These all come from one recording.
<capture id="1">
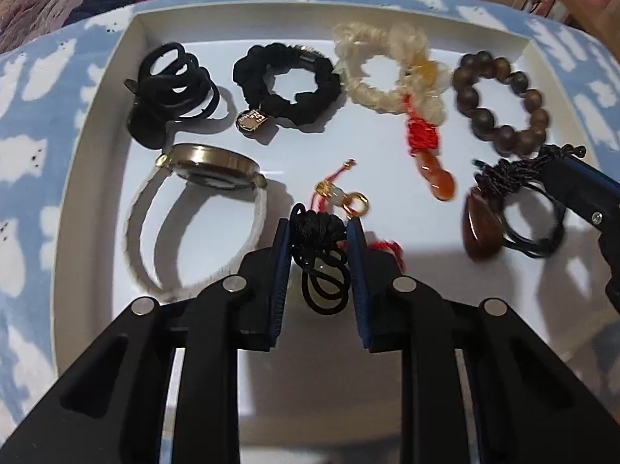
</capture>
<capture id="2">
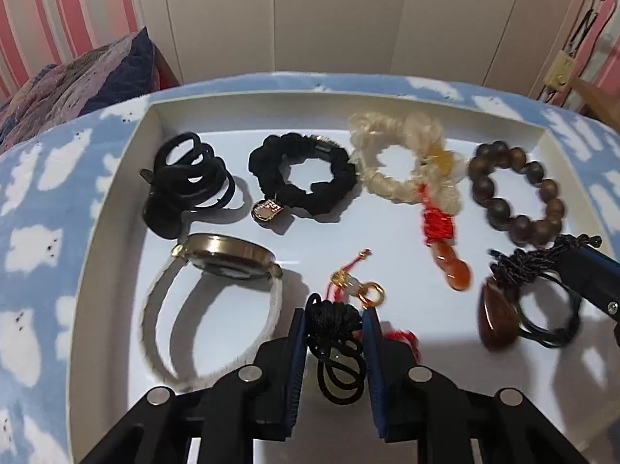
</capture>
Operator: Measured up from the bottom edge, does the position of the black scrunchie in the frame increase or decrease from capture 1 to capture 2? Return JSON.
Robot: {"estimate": "decrease"}
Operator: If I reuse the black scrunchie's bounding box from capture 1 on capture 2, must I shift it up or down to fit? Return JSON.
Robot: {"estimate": "down"}
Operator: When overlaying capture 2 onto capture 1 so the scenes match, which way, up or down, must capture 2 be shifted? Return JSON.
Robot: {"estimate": "up"}
